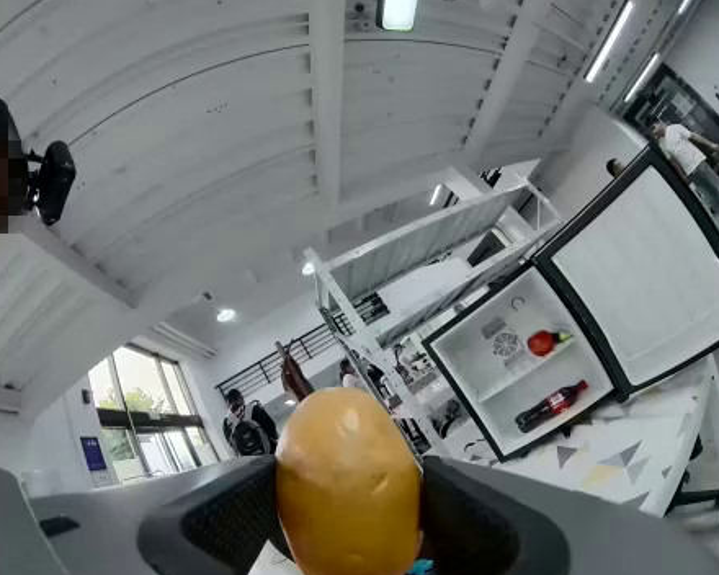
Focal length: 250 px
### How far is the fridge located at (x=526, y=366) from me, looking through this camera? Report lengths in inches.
25.6 in

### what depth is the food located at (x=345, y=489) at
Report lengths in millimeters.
74 mm

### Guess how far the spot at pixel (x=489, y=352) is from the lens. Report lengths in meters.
0.813 m

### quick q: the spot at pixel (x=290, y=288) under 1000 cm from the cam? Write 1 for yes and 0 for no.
1

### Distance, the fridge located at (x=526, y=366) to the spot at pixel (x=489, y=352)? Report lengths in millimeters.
169 mm

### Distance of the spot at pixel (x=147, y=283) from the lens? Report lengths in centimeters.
165.2 cm

